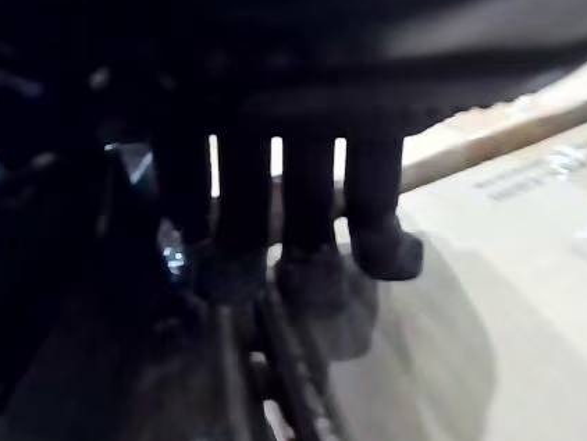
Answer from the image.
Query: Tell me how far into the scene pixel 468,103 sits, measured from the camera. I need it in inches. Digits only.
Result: 2.6
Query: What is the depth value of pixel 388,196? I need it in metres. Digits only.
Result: 0.102
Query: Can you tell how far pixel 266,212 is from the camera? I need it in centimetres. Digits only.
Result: 9.7
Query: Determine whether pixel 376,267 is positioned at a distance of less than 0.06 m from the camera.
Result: Nope
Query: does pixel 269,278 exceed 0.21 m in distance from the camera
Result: Nope
